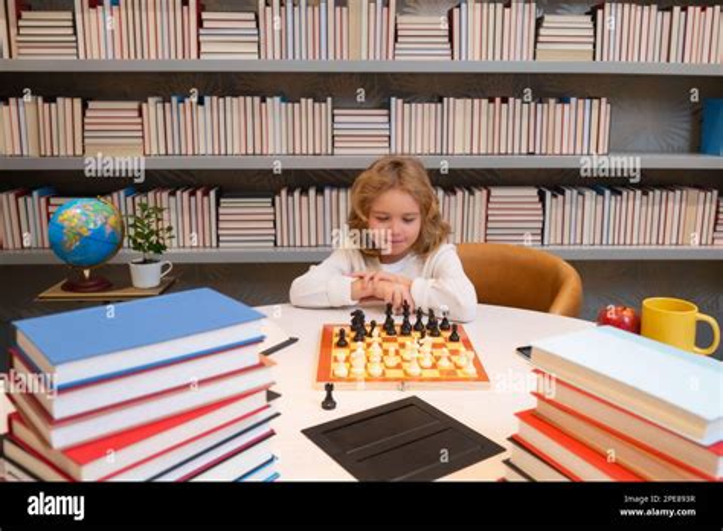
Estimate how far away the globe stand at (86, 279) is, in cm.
245.6
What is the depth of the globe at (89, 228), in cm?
234.0
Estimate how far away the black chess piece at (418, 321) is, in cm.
156.9
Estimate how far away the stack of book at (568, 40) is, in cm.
272.3
